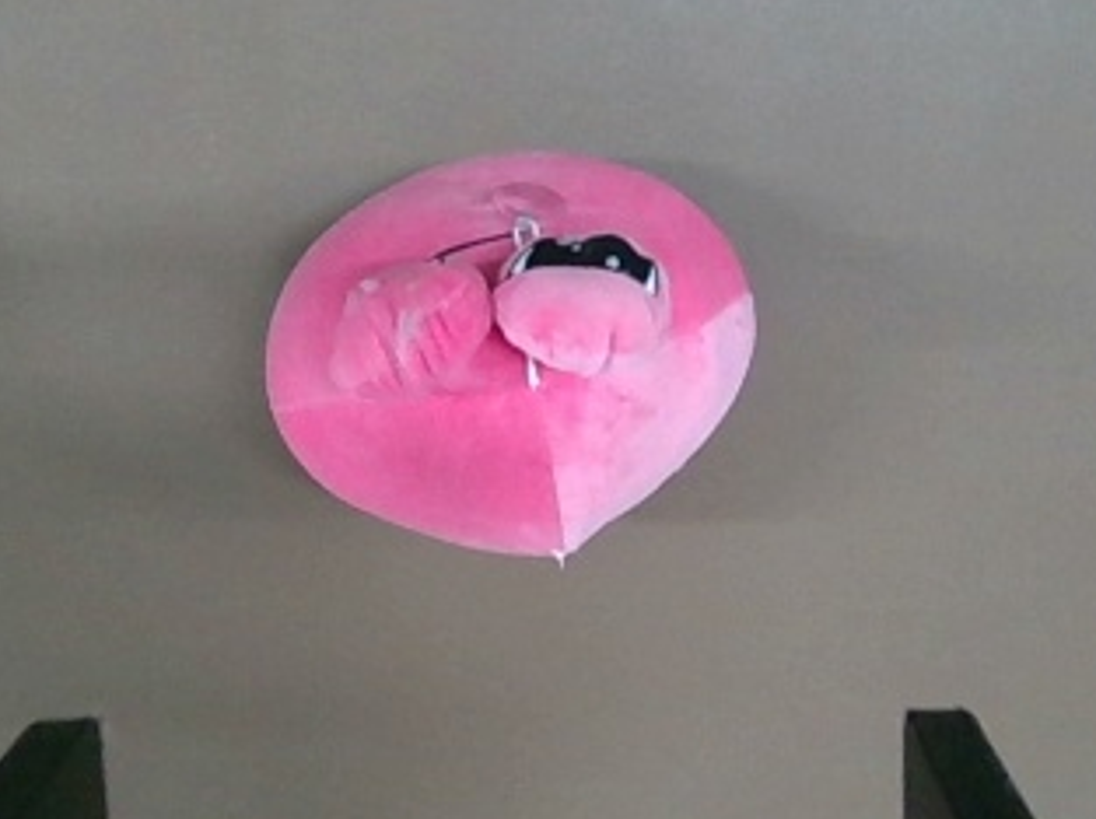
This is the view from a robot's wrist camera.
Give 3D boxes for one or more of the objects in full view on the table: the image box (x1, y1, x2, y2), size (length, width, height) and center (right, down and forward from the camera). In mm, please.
- pink plush toy: [266, 154, 756, 560]; [171, 142, 182]; [-15, -27, 513] mm

